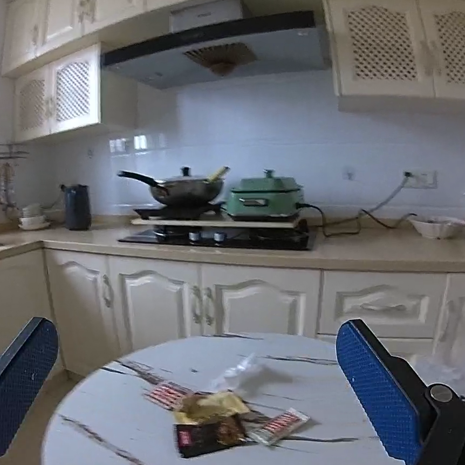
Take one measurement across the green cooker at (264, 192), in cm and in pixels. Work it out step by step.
True size ≈ 14.2 cm
Endpoints: (264, 176), (264, 218)
Size in the image = 218 - 176 = 42 px
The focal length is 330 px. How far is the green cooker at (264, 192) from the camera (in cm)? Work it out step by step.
Depth = focal length × true size / size in the image = 330 × 14.2 / 42 = 111.6 cm
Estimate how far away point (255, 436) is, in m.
0.365
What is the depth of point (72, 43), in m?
1.422
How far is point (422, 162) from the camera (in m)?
1.195
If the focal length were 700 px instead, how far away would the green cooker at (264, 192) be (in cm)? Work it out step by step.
Depth = focal length × true size / size in the image = 700 × 14.2 / 42 = 236.7 cm
